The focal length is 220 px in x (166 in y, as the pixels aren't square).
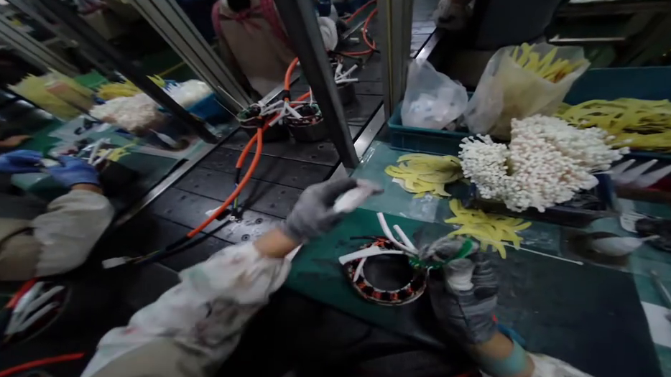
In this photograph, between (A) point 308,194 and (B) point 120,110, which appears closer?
(A) point 308,194

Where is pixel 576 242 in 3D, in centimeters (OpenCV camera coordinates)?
(39.0, 11.7, 33.2)

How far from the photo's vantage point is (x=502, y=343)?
8.23 inches

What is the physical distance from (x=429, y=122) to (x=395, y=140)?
85 millimetres

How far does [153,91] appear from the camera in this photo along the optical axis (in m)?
0.56

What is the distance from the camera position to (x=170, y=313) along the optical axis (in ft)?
0.83

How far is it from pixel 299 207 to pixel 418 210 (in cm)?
25.3

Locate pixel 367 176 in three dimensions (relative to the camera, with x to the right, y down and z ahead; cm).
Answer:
(7.4, -3.5, 51.3)

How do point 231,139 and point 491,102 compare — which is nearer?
point 491,102

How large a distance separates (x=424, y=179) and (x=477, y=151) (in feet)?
0.46

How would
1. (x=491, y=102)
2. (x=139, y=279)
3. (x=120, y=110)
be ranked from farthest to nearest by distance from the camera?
(x=120, y=110)
(x=139, y=279)
(x=491, y=102)

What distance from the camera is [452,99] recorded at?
48.6cm

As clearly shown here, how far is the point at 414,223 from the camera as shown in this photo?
410 mm

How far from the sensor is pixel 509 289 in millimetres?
316

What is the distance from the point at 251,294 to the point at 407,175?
38.9cm

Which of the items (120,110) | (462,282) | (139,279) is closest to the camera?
(462,282)

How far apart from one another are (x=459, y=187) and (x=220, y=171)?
59.8 centimetres

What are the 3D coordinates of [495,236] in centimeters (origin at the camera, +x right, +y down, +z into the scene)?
(27.6, 10.9, 36.4)

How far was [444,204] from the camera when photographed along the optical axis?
0.43m

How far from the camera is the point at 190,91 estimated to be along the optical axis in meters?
0.78

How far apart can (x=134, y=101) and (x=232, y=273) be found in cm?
76.5

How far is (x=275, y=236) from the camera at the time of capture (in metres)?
0.28

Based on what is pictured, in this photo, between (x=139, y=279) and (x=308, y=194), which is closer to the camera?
(x=308, y=194)
